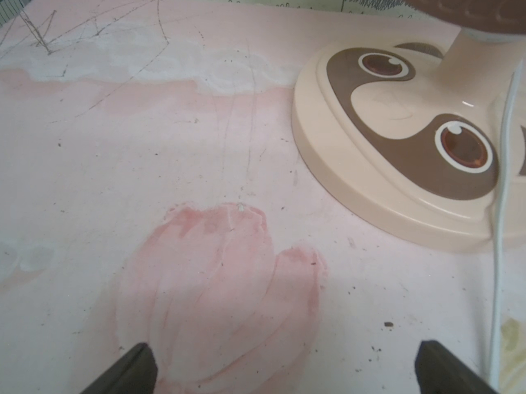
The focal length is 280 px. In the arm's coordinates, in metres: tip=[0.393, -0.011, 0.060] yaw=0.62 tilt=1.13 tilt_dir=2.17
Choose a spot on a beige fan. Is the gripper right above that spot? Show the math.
Beige fan: at (401, 103)
Going straight down, the gripper lands at: (283, 377)
Offset right in the image ≈ 0.084 m
Offset up in the image ≈ 0.157 m
Image right, in the arm's axes = (cos(yaw), sin(yaw)) = (cos(0.62), sin(0.62)) = (0.814, 0.581)
Image up, in the arm's axes = (-sin(yaw), cos(yaw)) = (-0.581, 0.814)
Move = offset right × image right + offset up × image up = 0.084 × (0.814, 0.581) + 0.157 × (-0.581, 0.814) = (-0.023, 0.177) m
New position = tip + move = (0.393, -0.011) + (-0.023, 0.177) = (0.370, 0.166) m
Distance to move = √((-0.023)² + 0.177²) = 0.178 m
Lined up (within 0.02 m)? 0.178 ≥ 0.02, so no
